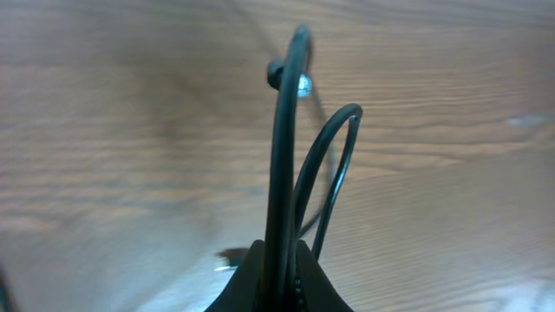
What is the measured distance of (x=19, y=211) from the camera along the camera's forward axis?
23.0 cm

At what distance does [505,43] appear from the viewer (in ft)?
1.384

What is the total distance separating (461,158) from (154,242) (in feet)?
1.244

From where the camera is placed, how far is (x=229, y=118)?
0.289 m

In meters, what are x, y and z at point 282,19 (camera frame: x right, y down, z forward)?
(0.003, -0.157, 0.321)

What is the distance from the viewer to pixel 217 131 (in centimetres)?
28.4

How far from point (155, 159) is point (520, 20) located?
56.9 centimetres

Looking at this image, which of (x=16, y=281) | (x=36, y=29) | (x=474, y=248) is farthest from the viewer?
(x=474, y=248)

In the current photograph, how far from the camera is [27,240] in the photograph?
0.229 metres

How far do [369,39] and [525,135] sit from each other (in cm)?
27.9

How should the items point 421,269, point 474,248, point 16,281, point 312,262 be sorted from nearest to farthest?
point 312,262 → point 16,281 → point 421,269 → point 474,248

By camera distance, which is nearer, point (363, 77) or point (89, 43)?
point (89, 43)

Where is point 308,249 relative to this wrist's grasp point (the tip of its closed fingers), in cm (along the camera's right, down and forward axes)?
(1.0, -0.6, -1.0)

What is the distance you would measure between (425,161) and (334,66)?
16.4cm

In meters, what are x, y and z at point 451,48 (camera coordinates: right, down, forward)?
(0.240, -0.151, 0.390)

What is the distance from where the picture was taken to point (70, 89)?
9.90 inches

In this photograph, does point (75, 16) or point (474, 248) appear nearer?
point (75, 16)

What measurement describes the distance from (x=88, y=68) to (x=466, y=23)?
0.485 metres

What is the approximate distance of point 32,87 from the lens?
0.243 m

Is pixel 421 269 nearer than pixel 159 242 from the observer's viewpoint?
No

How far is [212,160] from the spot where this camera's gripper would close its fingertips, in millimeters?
197

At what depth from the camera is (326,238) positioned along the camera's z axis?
30.1 centimetres

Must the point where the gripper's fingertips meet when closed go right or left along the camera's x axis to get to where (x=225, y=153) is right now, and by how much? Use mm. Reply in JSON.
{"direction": "left", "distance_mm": 53}

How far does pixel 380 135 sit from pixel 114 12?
1.018 feet

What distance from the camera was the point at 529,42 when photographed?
439mm

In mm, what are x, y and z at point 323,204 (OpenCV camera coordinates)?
(47, 52, 305)

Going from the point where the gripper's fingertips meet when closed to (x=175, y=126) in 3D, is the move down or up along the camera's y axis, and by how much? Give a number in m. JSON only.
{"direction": "up", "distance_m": 0.062}
